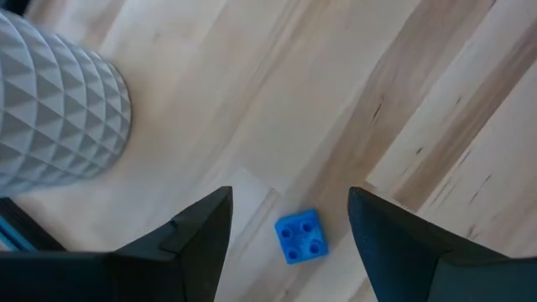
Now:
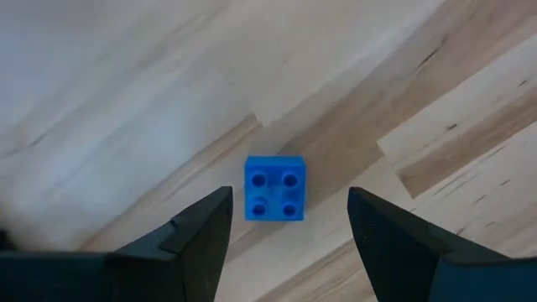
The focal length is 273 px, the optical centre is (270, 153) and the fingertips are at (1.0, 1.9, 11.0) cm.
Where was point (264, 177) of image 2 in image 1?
[288, 229]
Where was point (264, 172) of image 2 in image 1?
[288, 226]
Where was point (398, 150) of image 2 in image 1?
[384, 181]
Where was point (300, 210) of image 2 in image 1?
[322, 246]
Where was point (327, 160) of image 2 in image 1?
[335, 205]
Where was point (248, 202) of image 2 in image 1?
[285, 251]
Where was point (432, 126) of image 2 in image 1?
[403, 154]
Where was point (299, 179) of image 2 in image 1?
[313, 224]
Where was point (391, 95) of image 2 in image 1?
[362, 144]
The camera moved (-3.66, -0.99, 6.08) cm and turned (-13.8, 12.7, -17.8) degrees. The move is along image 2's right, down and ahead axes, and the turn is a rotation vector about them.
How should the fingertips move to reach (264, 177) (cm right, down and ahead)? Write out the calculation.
Same point in image 1: (288, 229)
Lens distortion: small
Corrected for the turn = (288, 229) rotated by (13.8, -12.7, 17.8) degrees = (215, 155)
Parallax in x = 215 - 264 = -49 px
Pixels from centre = 215 - 270 = -55 px
Depth = (focal length · move right - pixels from centre · move ahead) / parallax = (273 · (-3.66) - (-55) · 6.08) / (-49) = (-999.18 - (-334.4)) / (-49) = -664.78 / (-49) = 13.6 cm
Right of the camera = (x - centre x) · depth / focal length = (264 - 270) · 13.6 / 273 = -0.3 cm
Down from the camera = (y - centre y) · depth / focal length = (177 - 153) · 13.6 / 273 = 1.2 cm
Offset = (right, down, depth) - fingertips = (-0.3, 1.2, 13.6) - (1.0, 1.9, 11.0) = (-1.3, -0.7, 2.6) cm
Would the fingertips close on that exact spot? no
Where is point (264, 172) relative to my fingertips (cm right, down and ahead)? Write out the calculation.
Same point in image 1: (288, 226)
Lens distortion: small
Corrected for the turn = (288, 226) rotated by (13.8, -12.7, 17.8) degrees = (215, 153)
Parallax in x = 215 - 264 = -49 px
Pixels from centre = 215 - 270 = -55 px
Depth = (focal length · move right - pixels from centre · move ahead) / parallax = (273 · (-3.66) - (-55) · 6.08) / (-49) = (-999.18 - (-334.4)) / (-49) = -664.78 / (-49) = 13.6 cm
Right of the camera = (x - centre x) · depth / focal length = (264 - 270) · 13.6 / 273 = -0.3 cm
Down from the camera = (y - centre y) · depth / focal length = (172 - 153) · 13.6 / 273 = 0.9 cm
Offset = (right, down, depth) - fingertips = (-0.3, 0.9, 13.6) - (1.0, 1.9, 11.0) = (-1.3, -1.0, 2.6) cm
Would the fingertips close on that exact spot? no
